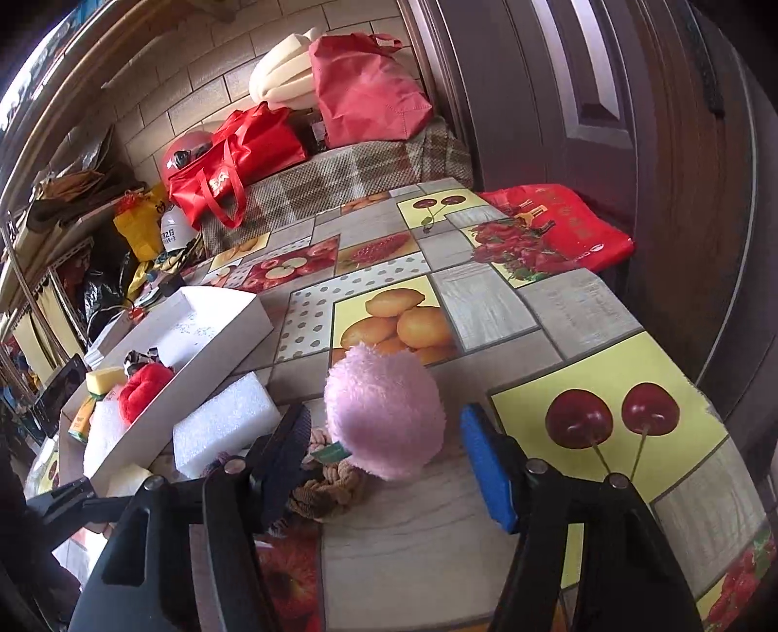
For the fluffy pink pom-pom @ 384,409, the width is 0.056 meters.
The fluffy pink pom-pom @ 384,409 lies at a distance from the red round cushion @ 152,378 of about 0.219 meters.
The red round cushion @ 152,378 appears at a camera distance of 0.202 meters.
The distance from the camera to the fluffy pink pom-pom @ 384,409 comes out to 0.124 meters.
